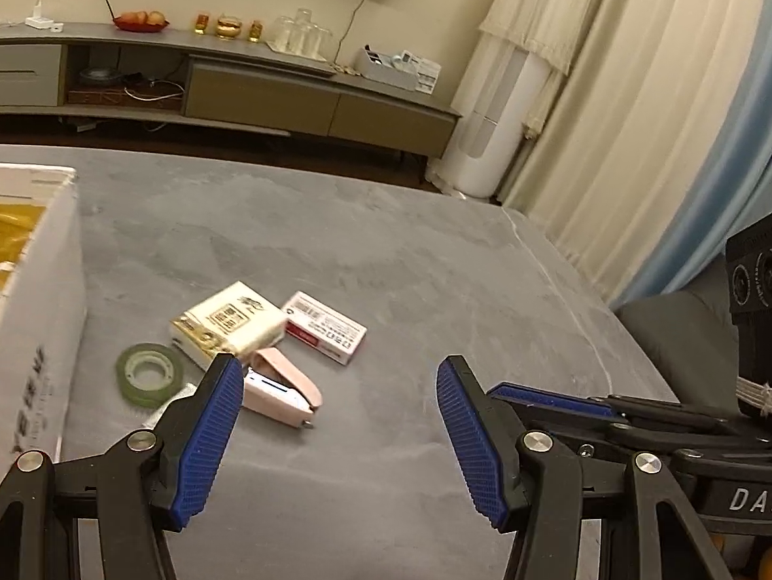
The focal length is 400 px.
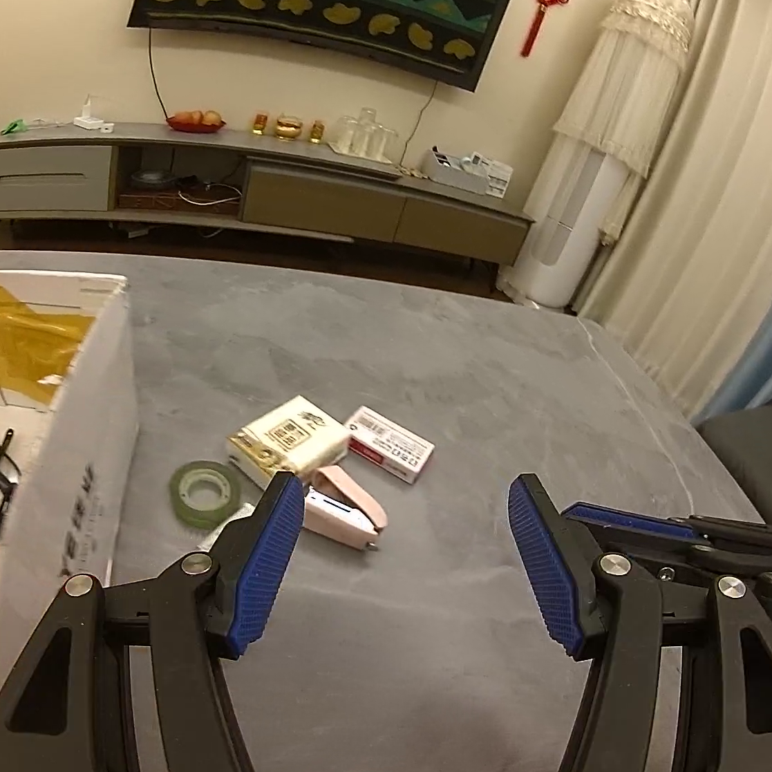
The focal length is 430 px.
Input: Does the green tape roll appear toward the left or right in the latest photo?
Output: Left
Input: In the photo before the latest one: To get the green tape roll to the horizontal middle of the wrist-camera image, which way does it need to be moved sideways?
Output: Right
